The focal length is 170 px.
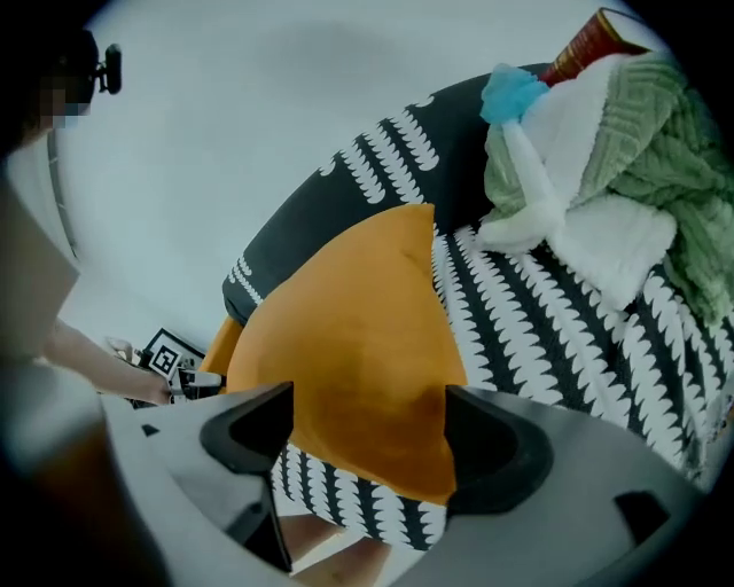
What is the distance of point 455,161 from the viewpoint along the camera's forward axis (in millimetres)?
284

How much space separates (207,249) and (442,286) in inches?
35.12

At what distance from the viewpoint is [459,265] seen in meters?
0.298

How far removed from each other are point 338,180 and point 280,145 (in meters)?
0.208

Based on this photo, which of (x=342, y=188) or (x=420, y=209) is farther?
(x=342, y=188)

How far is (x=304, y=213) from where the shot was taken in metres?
0.426

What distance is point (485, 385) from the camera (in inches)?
6.07

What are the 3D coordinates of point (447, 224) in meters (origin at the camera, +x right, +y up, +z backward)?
(0.192, 0.170, -0.377)

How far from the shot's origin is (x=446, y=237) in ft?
1.286

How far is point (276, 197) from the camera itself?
1.489 feet

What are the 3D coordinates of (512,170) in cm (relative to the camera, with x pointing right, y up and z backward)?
(21.5, 18.6, -18.1)

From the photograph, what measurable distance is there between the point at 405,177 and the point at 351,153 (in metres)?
0.135

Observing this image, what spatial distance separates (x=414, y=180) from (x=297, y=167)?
0.316m

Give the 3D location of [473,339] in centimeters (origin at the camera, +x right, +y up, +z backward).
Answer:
(13.4, -5.7, -19.8)

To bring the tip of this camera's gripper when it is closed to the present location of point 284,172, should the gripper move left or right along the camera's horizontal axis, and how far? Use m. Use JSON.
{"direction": "left", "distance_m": 0.223}

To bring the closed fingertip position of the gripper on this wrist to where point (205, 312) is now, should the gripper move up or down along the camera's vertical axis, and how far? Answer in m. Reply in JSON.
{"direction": "down", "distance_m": 0.060}

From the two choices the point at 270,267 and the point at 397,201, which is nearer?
the point at 397,201

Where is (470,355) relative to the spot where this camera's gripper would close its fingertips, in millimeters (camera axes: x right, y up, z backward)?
(132, -20, -80)

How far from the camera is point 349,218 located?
40.7cm

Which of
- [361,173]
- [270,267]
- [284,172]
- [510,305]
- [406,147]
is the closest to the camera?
[510,305]

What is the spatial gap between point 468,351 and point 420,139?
40.0 centimetres

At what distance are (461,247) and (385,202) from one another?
0.634 feet

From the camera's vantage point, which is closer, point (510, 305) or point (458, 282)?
point (510, 305)

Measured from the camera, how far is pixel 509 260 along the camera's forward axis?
0.756 ft

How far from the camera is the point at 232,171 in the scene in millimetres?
382

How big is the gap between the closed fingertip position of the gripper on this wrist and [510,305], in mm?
218

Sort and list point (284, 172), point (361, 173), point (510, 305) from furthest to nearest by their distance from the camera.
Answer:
point (284, 172) > point (361, 173) > point (510, 305)
